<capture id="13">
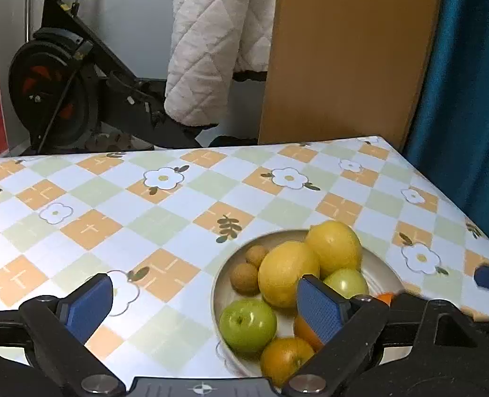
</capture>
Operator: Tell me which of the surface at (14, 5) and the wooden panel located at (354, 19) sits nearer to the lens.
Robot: the wooden panel located at (354, 19)
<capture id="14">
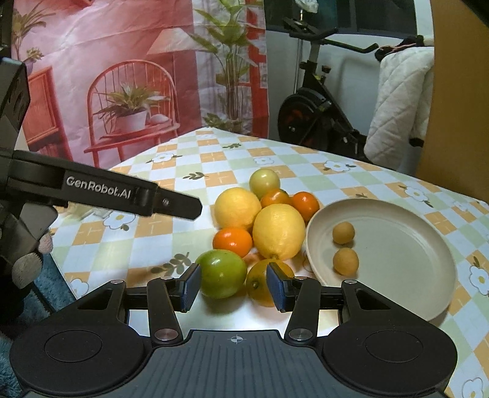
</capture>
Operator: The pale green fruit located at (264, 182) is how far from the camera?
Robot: 32.3 cm
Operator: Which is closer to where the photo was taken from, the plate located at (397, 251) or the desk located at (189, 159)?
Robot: the plate
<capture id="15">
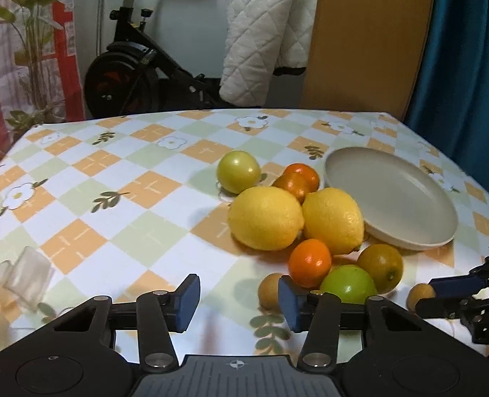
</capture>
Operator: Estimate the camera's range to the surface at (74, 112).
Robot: 91.3 cm
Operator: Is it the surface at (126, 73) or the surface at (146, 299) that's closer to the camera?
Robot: the surface at (146, 299)
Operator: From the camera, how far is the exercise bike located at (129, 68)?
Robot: 105.4 cm
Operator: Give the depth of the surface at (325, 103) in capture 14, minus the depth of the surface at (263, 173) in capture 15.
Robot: 73.9 cm
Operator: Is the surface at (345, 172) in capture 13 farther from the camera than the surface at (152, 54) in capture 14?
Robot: no
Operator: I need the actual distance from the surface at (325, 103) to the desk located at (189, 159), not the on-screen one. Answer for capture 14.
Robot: 96.8 cm
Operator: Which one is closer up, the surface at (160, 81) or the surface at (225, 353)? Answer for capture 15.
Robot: the surface at (225, 353)
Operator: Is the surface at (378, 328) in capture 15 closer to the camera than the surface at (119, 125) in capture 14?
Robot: yes
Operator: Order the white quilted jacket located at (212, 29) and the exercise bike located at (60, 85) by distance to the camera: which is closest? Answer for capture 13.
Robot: the white quilted jacket
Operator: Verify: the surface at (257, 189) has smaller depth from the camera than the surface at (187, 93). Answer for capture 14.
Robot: yes
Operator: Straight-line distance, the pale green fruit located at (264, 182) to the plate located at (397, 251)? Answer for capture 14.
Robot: 20.7 cm
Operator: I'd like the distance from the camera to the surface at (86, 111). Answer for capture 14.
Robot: 76.9 cm
